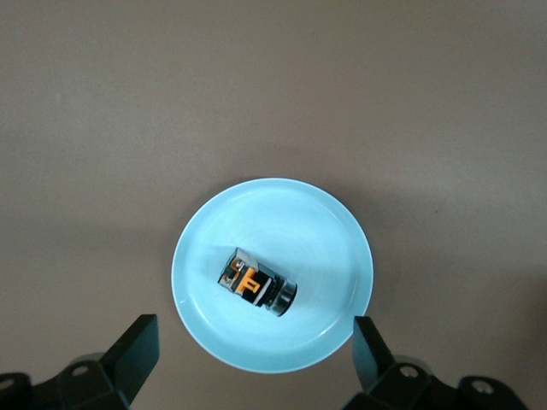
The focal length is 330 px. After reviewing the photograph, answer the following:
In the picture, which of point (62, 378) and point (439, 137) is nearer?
point (62, 378)

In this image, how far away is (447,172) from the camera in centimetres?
32.2

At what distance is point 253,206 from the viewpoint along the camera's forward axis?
310 mm

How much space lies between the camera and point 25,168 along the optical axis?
0.303 meters

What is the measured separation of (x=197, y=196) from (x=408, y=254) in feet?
0.703

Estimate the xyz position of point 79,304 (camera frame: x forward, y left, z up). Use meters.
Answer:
(0.320, 0.192, -0.093)

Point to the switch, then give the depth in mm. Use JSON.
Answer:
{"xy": [256, 283], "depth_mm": 287}

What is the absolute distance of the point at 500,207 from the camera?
0.329m

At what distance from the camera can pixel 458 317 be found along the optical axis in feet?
1.117

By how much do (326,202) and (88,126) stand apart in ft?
0.749

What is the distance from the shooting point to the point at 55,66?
0.963ft

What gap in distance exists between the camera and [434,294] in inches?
13.24

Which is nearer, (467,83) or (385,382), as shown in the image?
(385,382)

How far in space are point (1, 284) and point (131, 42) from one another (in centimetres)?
25.9

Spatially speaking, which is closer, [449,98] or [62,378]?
[62,378]

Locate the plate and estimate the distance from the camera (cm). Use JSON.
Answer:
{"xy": [299, 222], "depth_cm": 31.4}

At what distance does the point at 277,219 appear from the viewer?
1.028 ft

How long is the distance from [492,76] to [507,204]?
4.95 inches

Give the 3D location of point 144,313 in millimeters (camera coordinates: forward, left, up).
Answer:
(324, 130, -103)
